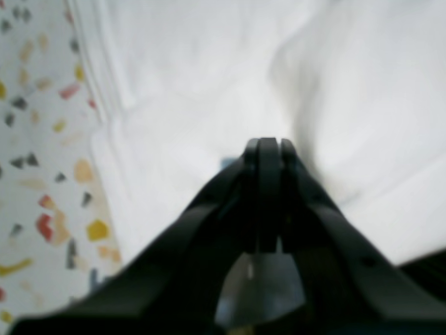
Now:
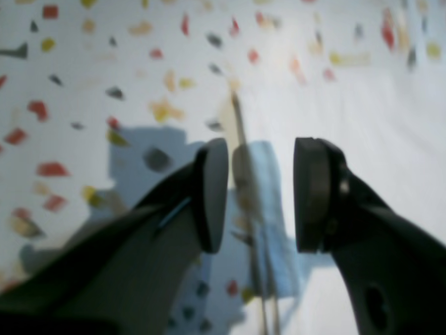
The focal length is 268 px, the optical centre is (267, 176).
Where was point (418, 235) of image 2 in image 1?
on the gripper
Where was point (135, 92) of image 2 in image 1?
out of view
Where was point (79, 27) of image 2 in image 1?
out of view
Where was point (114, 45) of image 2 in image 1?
out of view
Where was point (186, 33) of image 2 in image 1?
out of view
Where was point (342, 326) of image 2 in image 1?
out of view
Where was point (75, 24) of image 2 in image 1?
out of view
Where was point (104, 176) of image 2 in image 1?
out of view
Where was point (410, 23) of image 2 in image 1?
out of view
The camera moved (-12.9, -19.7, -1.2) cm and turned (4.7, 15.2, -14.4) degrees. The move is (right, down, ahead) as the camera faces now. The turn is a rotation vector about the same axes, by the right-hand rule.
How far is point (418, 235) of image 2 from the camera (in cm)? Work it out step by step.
Match in image 1: it moves with the camera, so can't triangulate
Depth by eye ≈ 6.4 cm
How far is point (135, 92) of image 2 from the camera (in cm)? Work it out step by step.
Match in image 1: out of view, so can't triangulate
Depth by eye ≈ 16.1 cm
